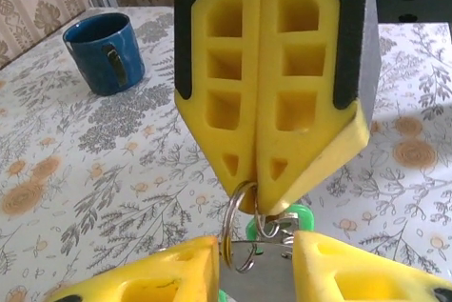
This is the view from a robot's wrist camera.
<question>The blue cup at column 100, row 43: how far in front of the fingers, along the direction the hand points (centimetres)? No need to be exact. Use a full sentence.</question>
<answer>Looking down the gripper's axis, the fingertips are behind the blue cup at column 100, row 43 by 38 centimetres.</answer>
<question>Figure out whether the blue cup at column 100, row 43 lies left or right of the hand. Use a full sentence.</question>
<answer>Horizontally, the blue cup at column 100, row 43 is offset from the gripper to the left.</answer>
